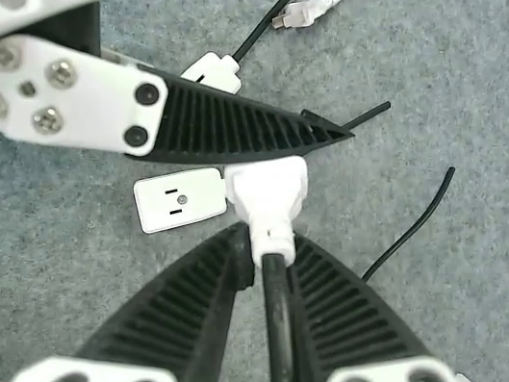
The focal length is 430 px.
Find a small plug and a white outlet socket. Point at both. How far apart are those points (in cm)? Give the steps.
Small plug: at (305, 12), depth ~ 27.1 cm
White outlet socket: at (176, 202), depth ~ 24.9 cm
Difference across the image ~ 13.9 cm
Depth difference = 27.1 - 24.9 = 2.2 cm
Distance = sqrt(difference across the image**2 + depth difference**2) = sqrt(13.9**2 + 2.2**2) = 14.1 cm
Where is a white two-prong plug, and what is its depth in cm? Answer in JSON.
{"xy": [267, 196], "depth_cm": 12.5}
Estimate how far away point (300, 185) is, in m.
0.134
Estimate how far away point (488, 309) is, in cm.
33.4
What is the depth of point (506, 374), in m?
0.341
